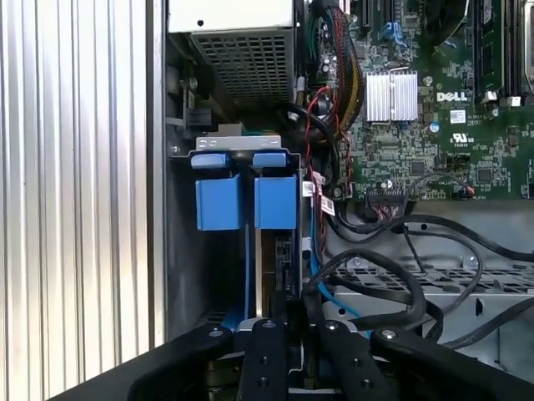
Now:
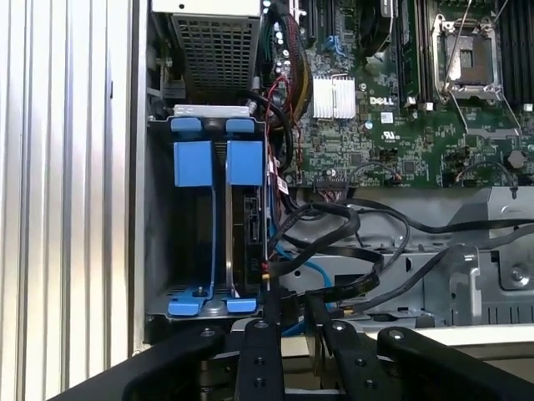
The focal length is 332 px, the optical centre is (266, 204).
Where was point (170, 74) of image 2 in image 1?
[196, 95]
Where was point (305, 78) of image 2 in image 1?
[355, 83]
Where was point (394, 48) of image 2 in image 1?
[470, 29]
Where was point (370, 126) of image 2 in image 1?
[435, 128]
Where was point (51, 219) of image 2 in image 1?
[99, 232]
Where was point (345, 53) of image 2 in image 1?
[406, 42]
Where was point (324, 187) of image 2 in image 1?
[379, 202]
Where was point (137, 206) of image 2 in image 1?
[156, 256]
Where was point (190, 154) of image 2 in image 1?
[214, 193]
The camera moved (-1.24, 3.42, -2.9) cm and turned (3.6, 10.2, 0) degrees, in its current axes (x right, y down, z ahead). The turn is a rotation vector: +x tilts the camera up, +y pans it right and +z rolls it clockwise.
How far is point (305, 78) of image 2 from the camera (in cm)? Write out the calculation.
Same point in image 1: (355, 83)
Lens distortion: small
Without the rotation = (355, 83) rotated by (-3.6, -10.2, 0) degrees = (293, 109)
Parallax in y = 109 - 78 = 31 px
Pixels from centre = 109 - 204 = -95 px
Depth = (focal length * move down - pixels from centre * move ahead) / parallax = (332 * 3.42 - (-95) * (-2.9)) / 31 = (1135.44 - 275.5) / 31 = 859.94 / 31 = 27.7 cm
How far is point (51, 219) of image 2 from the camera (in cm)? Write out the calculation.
Same point in image 1: (99, 232)
Lens distortion: small
Without the rotation = (99, 232) rotated by (-3.6, -10.2, 0) degrees = (15, 258)
Parallax in y = 258 - 219 = 39 px
Pixels from centre = 258 - 204 = 54 px
Depth = (focal length * move down - pixels from centre * move ahead) / parallax = (332 * 3.42 - 54 * (-2.9)) / 39 = (1135.44 - (-156.6)) / 39 = 1292.04 / 39 = 33.1 cm
